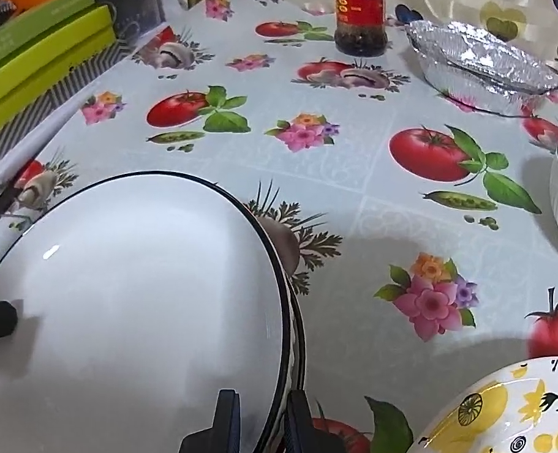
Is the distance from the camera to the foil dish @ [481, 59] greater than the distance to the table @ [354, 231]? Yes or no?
Yes.
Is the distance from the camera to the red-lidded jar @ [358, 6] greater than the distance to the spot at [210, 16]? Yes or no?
No.
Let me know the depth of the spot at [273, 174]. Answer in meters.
0.280 m.
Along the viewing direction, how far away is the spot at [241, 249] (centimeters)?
15.8 cm.
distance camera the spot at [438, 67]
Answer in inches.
12.6 in.
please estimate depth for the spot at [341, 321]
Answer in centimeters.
19.4 cm.
